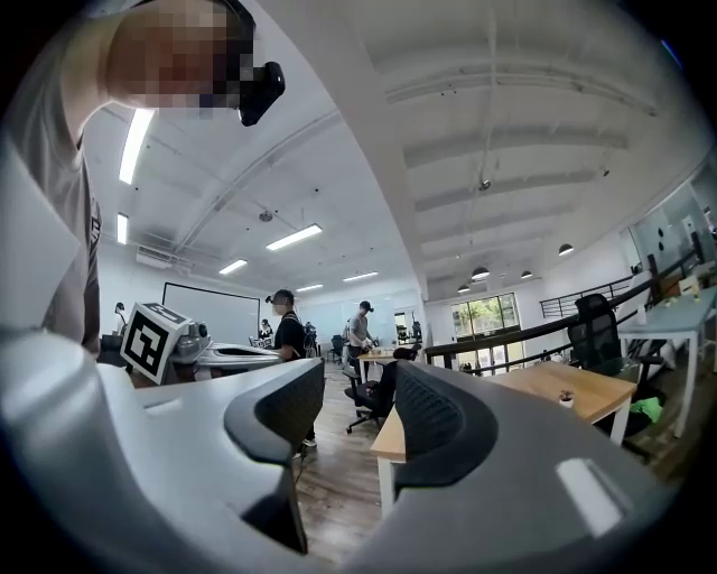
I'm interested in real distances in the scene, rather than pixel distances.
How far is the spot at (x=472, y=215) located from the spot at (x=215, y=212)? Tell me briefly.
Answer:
Estimated: 5.91 metres.
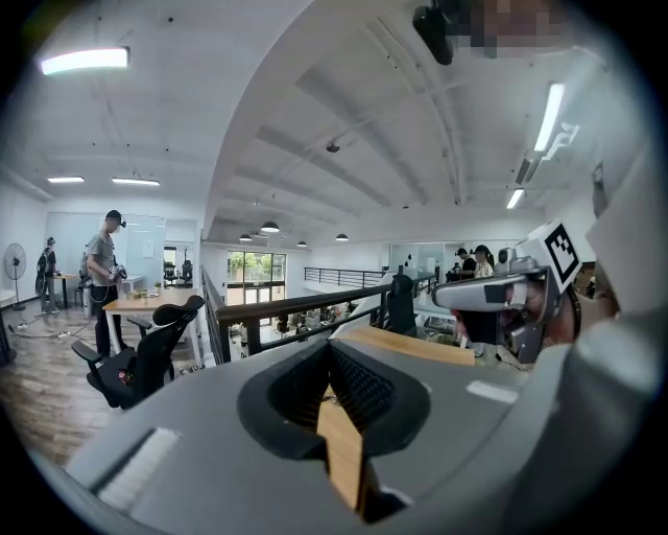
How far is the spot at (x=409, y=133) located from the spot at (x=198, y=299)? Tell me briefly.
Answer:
Estimated: 3.69 metres.
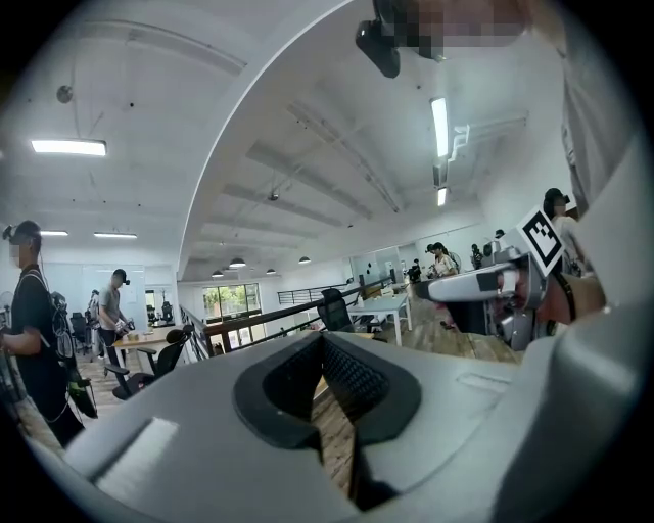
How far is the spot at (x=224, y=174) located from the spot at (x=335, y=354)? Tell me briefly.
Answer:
Estimated: 1.52 metres.
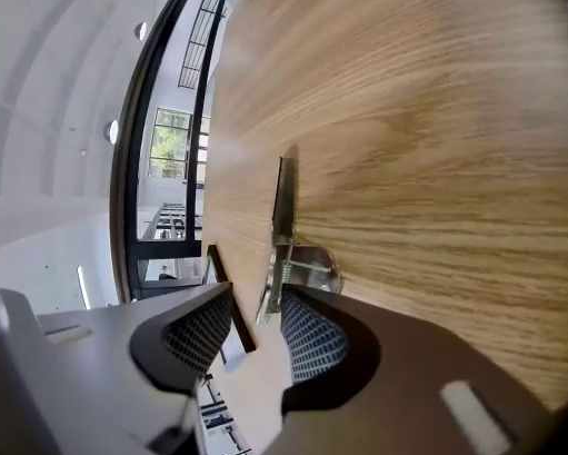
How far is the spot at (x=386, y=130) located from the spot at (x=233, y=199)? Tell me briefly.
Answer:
Estimated: 0.21 metres.
